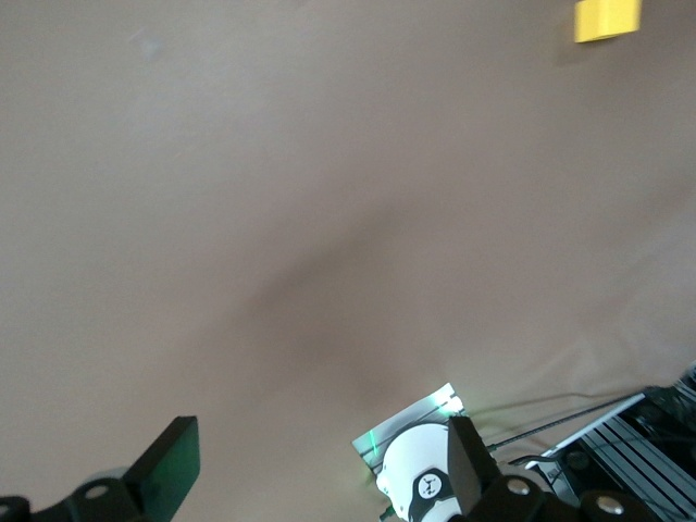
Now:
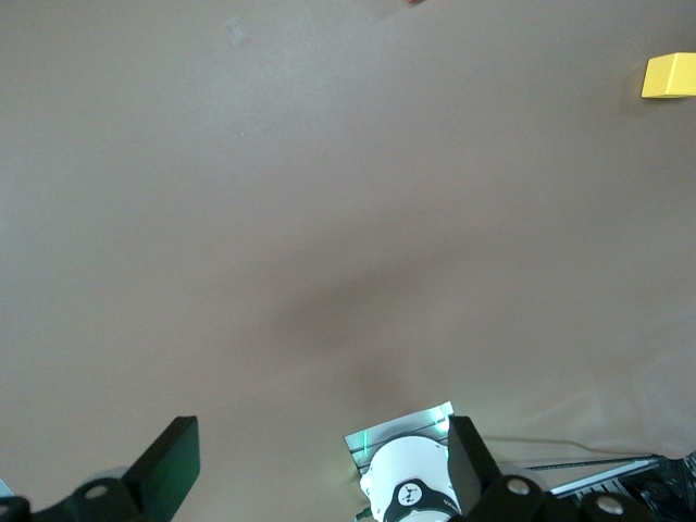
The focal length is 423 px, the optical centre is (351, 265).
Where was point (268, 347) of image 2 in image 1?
[253, 371]
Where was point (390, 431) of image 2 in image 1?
[396, 424]
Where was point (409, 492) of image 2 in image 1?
[428, 483]
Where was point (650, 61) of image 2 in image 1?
[577, 5]
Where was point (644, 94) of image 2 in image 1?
[578, 39]
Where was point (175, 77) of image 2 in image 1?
[88, 107]
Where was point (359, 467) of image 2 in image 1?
[372, 467]
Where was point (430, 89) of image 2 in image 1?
[366, 71]
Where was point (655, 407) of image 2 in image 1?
[642, 342]
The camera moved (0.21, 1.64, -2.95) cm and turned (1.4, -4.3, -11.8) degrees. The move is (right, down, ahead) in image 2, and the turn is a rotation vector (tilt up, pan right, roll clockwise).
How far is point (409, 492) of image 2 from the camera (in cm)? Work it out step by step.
Match in image 1: (428, 483)
Lens distortion: small
Without the rotation = (428, 483) rotated by (-1.4, 4.3, 11.8) degrees = (413, 514)
Disparity in y = 514 - 492 = 22 px
Pixels from centre = 514 - 265 = 249 px
Depth = (focal length · move down - pixels from centre · move ahead) / disparity = (423 · 1.64 - 249 · (-2.95)) / 22 = (693.72 - (-734.55)) / 22 = 1428.27 / 22 = 64.9 cm
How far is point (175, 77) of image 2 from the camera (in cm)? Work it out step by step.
Match in image 1: (88, 107)
Lens distortion: small
Without the rotation = (88, 107) rotated by (-1.4, 4.3, 11.8) degrees = (167, 80)
Disparity in x = 167 - 175 = -8 px, too small to triangulate
Estimated depth ≈ 54.9 cm
